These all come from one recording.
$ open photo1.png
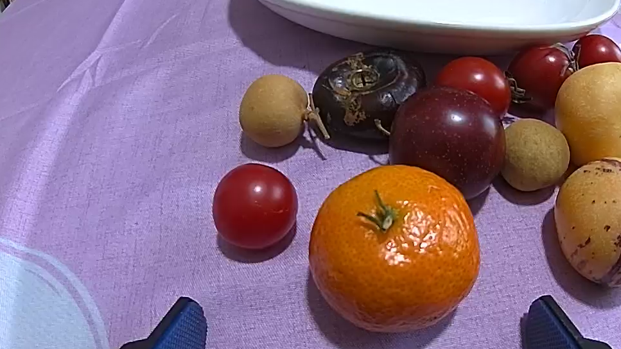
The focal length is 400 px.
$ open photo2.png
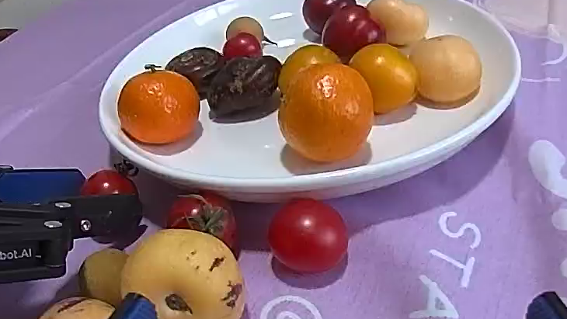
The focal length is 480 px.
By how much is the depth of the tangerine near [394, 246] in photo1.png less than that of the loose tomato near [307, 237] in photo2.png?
0.097 m
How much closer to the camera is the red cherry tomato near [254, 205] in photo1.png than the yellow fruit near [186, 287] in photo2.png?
0.040 m
